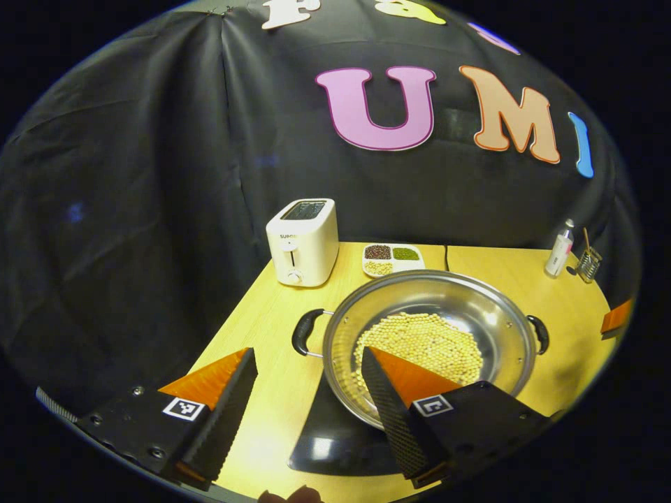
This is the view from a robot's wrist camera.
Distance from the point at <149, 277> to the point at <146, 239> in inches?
4.0 in
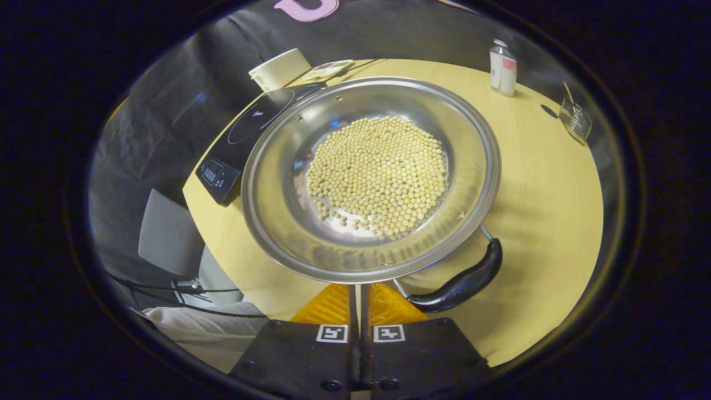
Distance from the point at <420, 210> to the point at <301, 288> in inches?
6.5 in
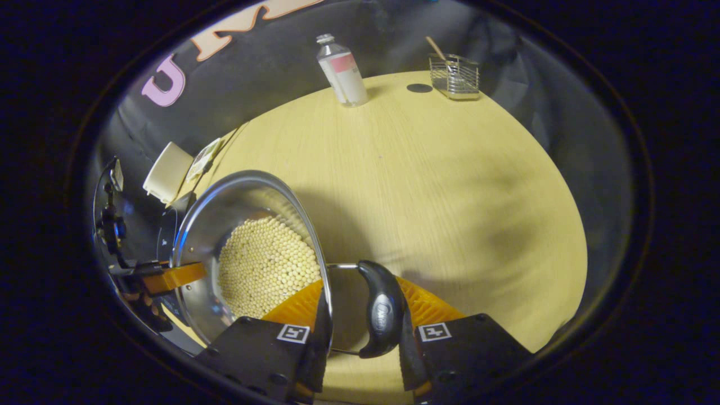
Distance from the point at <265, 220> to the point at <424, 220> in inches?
7.6 in
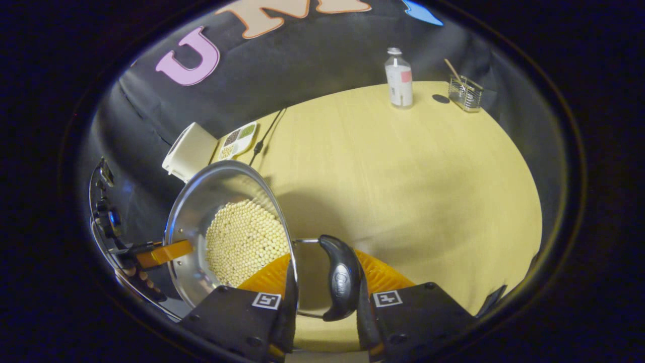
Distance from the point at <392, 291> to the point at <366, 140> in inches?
12.7 in
